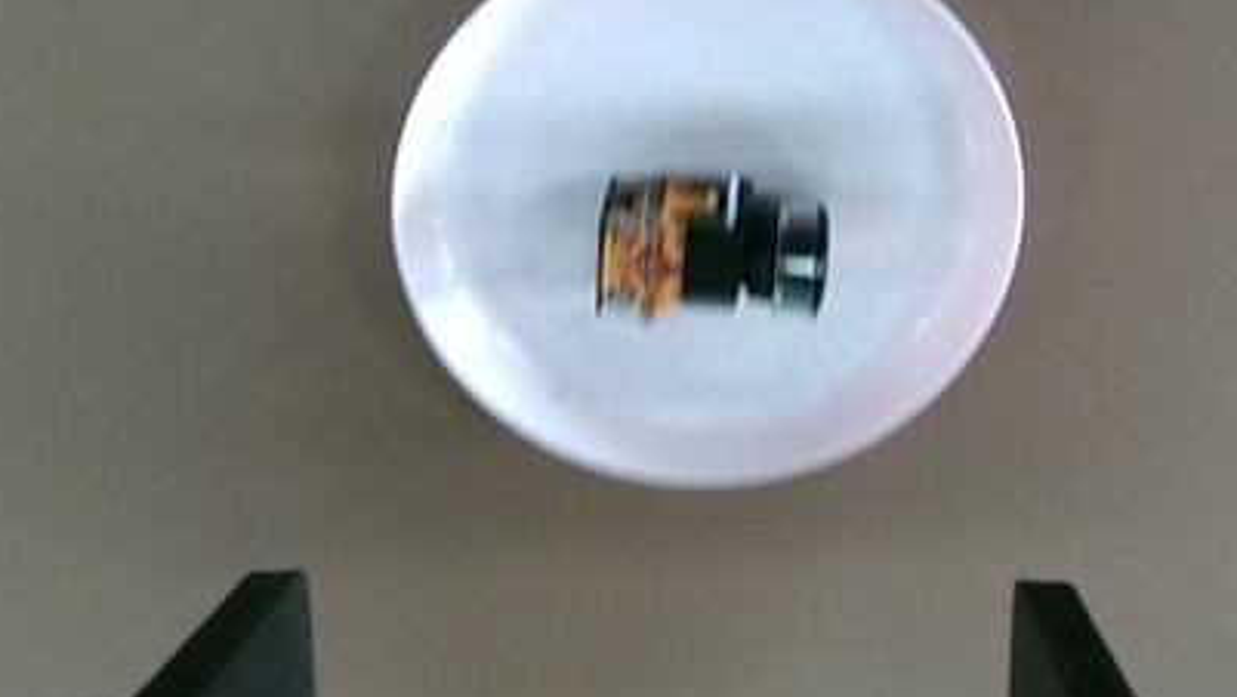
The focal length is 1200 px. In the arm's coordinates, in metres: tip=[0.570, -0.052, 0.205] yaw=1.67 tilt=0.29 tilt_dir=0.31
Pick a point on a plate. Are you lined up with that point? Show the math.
Plate: pixel (698, 44)
Where the gripper would land: (662, 110)
Error right in the image ≈ 0.011 m
Error up in the image ≈ 0.020 m
Image right, in the arm's axes = (cos(yaw), sin(yaw)) = (cos(1.67), sin(1.67)) = (-0.099, 0.995)
Image up, in the arm's axes = (-sin(yaw), cos(yaw)) = (-0.995, -0.099)
Move = error right * image right + error up * image up = 0.011 * (-0.099, 0.995) + 0.020 * (-0.995, -0.099) = (-0.021, 0.009) m
Target = tip + move = (0.570, -0.052) + (-0.021, 0.009) = (0.549, -0.043) m
Distance to move = sqrt((-0.021)^2 + 0.009^2) = 0.023 m
Lined up (within 0.02 m)? 0.023 >= 0.02, so no
